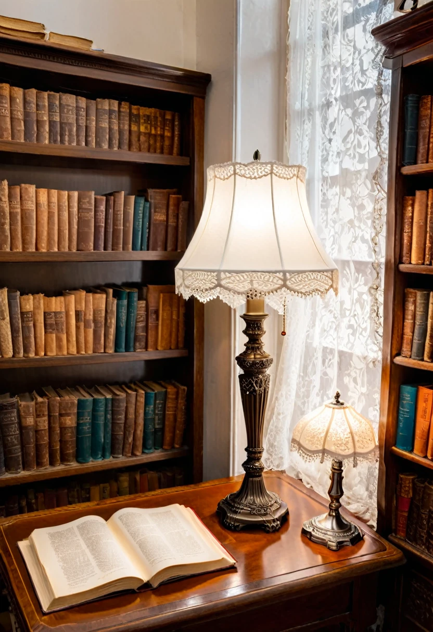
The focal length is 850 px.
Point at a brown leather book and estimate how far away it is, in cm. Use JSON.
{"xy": [27, 430], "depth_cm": 218.2}
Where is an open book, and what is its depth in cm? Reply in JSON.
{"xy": [118, 553], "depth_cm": 162.4}
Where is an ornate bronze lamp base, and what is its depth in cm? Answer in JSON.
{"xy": [254, 411], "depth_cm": 178.6}
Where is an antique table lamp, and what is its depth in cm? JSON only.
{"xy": [254, 271], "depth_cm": 159.6}
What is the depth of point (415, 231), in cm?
173.4
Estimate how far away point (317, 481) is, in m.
2.144
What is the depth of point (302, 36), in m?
2.147
